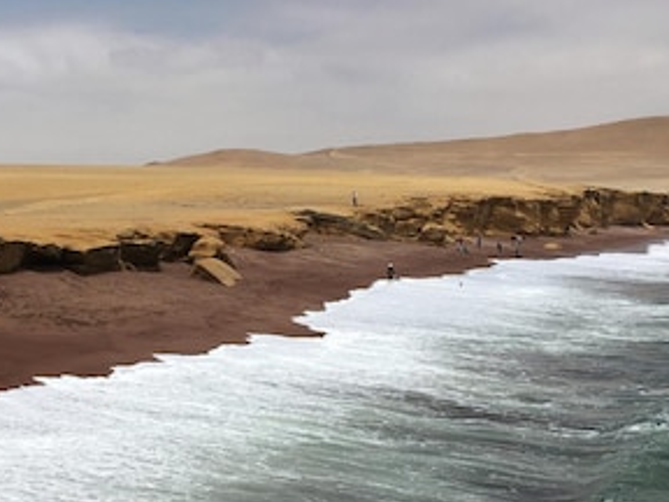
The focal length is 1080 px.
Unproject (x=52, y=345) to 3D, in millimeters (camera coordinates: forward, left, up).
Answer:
(23693, 6310, -2081)

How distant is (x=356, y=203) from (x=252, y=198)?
6098 millimetres

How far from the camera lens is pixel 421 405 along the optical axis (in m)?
21.0

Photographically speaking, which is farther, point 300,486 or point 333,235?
point 333,235

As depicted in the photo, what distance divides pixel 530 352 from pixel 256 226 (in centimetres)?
1670

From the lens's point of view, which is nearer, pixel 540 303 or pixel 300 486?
pixel 300 486

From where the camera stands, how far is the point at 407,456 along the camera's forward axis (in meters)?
17.2

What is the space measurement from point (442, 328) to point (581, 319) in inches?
262

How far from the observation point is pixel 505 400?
22.3 meters

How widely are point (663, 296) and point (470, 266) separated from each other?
395 inches

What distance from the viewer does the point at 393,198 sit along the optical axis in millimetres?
64705

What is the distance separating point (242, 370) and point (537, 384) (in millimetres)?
6539

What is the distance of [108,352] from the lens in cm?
2400

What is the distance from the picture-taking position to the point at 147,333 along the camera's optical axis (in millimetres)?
26392

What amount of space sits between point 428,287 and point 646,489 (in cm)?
2641

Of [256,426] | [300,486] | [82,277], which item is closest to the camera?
[300,486]

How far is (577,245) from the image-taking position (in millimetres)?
70347

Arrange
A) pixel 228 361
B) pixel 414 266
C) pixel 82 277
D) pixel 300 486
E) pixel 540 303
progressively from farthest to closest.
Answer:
1. pixel 414 266
2. pixel 540 303
3. pixel 82 277
4. pixel 228 361
5. pixel 300 486

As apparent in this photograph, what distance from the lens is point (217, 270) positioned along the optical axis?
3425 centimetres

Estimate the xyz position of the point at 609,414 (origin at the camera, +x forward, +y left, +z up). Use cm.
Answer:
(2159, -532, -321)

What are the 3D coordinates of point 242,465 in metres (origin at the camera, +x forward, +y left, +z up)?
(15.82, 1.35, -3.18)

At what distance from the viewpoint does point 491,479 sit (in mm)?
16437
